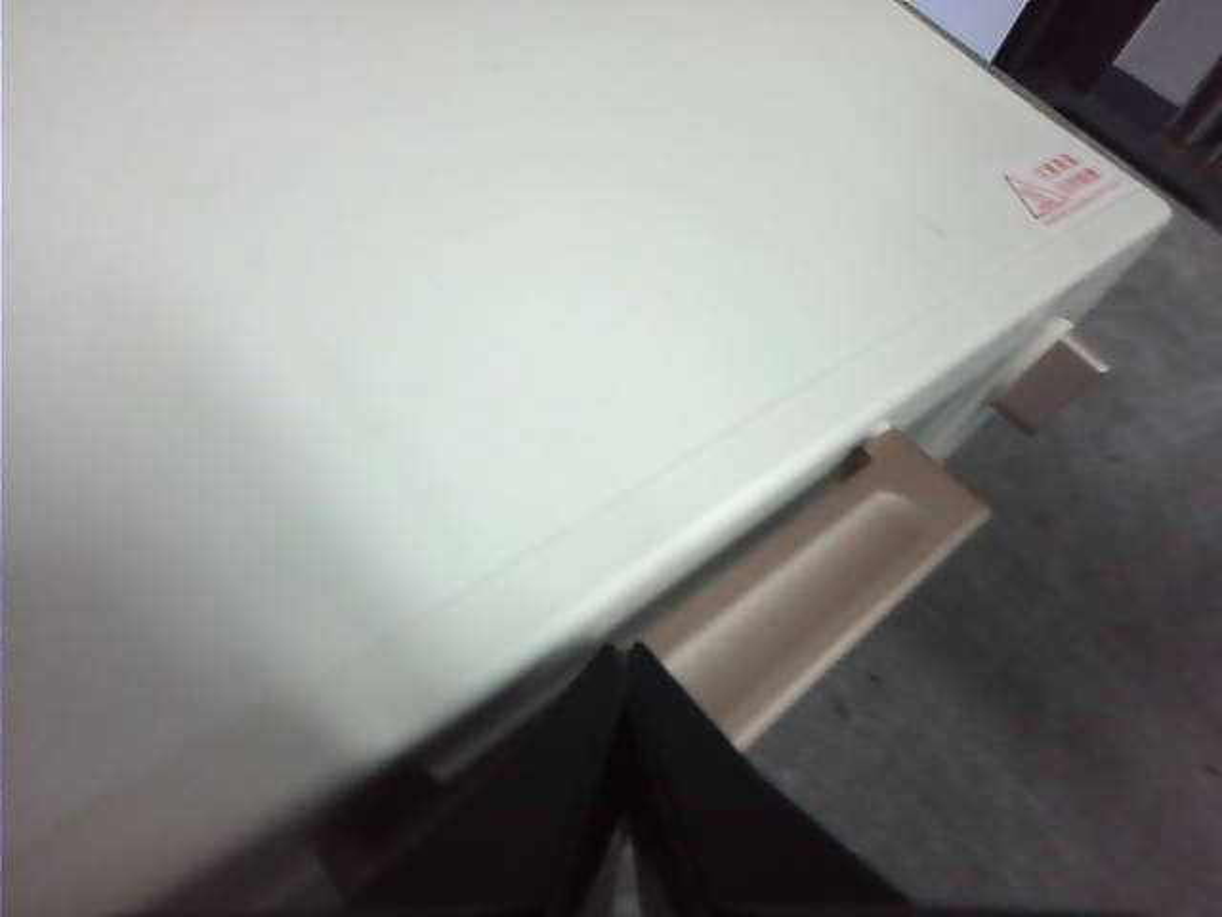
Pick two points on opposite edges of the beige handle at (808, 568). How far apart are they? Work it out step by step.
True size ≈ 2.3 cm
Edge pixels: (775, 530), (866, 633)
Apparent size = √((866 - 775)² + (633 - 530)²) = 137 px
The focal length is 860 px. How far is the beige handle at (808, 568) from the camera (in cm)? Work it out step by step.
Distance = focal length · true size / apparent size = 860 · 2.3 / 137 = 14.4 cm
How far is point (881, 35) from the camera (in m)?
0.265
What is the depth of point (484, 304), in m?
0.151
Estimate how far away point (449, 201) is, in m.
0.164
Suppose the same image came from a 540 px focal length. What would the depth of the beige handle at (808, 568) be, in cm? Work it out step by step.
Distance = focal length · true size / apparent size = 540 · 2.3 / 137 = 9.1 cm
